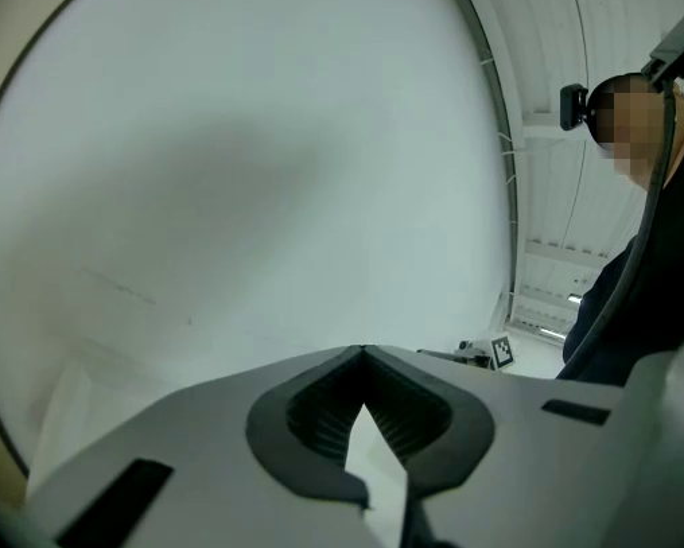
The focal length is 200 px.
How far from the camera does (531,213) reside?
1726mm

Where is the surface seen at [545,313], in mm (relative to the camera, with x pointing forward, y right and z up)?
(3134, 4236, -975)

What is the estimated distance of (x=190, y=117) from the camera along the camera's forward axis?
0.747 ft

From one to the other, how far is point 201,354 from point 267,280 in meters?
0.194

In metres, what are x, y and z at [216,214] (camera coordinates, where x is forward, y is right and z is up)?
(0.307, -0.212, 0.093)

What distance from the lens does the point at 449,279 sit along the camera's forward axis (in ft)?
3.318

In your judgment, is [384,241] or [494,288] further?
[494,288]

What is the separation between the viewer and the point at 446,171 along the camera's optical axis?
2.401 ft

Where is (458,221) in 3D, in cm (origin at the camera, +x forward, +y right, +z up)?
(92.2, 59.5, 26.0)

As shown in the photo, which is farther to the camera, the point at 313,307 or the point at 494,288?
the point at 494,288

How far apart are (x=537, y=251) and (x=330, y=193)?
128.78 inches

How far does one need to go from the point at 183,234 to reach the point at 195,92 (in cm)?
23.3

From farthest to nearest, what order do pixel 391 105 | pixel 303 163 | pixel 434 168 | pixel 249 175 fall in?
1. pixel 434 168
2. pixel 391 105
3. pixel 303 163
4. pixel 249 175

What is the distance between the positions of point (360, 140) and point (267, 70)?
261mm

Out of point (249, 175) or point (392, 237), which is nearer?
point (249, 175)

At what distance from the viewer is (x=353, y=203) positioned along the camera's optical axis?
1.574ft

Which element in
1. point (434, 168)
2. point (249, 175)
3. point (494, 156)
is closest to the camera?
point (249, 175)

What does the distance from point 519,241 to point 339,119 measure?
2716 mm

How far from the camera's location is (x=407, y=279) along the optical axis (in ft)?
2.392

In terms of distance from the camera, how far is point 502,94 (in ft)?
2.695

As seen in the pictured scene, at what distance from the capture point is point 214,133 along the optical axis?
0.856 ft

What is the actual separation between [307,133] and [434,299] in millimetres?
888

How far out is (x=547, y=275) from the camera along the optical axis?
234.4 cm
